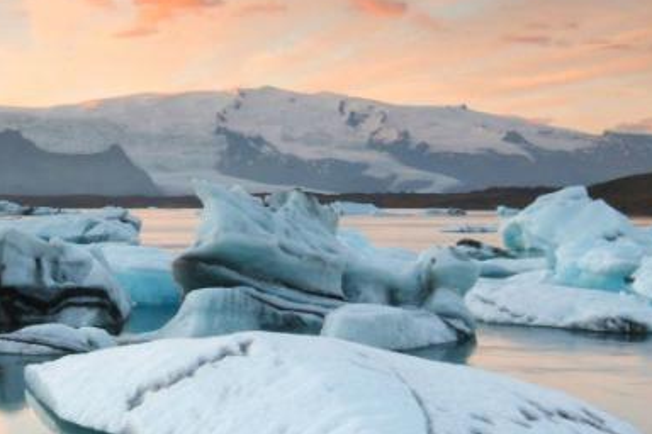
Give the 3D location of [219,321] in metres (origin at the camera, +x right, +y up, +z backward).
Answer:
(-1.30, -1.28, -13.48)

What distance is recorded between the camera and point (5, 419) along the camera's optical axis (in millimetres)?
8983

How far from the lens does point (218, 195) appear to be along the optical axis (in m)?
15.3

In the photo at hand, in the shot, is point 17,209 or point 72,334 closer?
point 72,334

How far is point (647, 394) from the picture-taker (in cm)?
1062

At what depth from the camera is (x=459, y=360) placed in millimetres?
12746

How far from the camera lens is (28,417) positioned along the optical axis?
29.5 ft

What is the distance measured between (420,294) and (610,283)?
696 cm

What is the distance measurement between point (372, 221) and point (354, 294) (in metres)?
62.1

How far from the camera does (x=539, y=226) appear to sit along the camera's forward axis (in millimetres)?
25779

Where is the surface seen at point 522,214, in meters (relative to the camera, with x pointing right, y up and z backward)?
(4.97, 0.06, -27.73)

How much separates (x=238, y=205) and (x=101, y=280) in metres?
2.52

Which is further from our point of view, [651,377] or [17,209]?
[17,209]

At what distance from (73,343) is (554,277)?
36.4 feet

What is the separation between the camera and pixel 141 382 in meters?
8.16

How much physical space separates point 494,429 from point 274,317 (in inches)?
299

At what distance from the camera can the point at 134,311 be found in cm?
1872

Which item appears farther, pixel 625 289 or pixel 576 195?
pixel 576 195

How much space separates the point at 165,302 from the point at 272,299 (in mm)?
6062

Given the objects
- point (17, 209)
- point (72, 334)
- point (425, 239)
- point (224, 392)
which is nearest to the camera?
point (224, 392)

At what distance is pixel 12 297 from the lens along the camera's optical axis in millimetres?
15582

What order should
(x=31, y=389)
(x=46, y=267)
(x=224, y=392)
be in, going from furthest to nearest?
(x=46, y=267)
(x=31, y=389)
(x=224, y=392)

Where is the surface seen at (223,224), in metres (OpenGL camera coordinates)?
(-1.38, -0.10, -14.73)
